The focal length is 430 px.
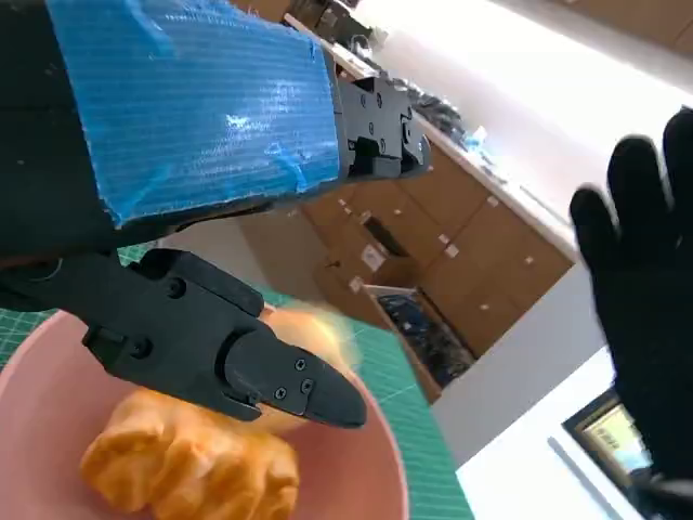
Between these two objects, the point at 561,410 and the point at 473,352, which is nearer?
the point at 561,410

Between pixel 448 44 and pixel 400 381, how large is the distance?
2.414 meters

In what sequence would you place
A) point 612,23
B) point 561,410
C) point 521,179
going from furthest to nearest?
1. point 521,179
2. point 612,23
3. point 561,410

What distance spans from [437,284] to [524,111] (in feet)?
3.189

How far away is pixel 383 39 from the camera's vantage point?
2749 millimetres

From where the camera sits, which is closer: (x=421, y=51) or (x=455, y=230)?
(x=455, y=230)

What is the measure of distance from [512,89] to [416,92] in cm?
51.3

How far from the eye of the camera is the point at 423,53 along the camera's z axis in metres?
2.514

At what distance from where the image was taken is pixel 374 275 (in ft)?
6.073

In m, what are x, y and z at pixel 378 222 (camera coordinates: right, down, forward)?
(0.164, -0.197, 2.089)

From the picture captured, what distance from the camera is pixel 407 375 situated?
0.510 meters

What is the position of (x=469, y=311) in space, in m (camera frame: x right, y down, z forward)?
(0.511, 0.200, 1.745)

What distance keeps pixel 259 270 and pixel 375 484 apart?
1617 mm

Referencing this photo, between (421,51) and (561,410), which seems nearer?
(561,410)

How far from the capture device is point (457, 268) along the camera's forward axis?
5.929 ft

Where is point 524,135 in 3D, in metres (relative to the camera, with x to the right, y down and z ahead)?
(0.864, -0.610, 2.032)

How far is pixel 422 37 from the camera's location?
8.312 feet

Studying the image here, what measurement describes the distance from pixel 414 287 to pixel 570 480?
1118 millimetres

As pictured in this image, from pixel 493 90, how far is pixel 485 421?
72.28 inches

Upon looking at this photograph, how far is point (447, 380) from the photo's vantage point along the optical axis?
1.480m

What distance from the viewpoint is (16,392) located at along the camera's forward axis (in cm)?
16.4

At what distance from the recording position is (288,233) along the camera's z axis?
89.53 inches

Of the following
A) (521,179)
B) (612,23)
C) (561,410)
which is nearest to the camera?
(561,410)
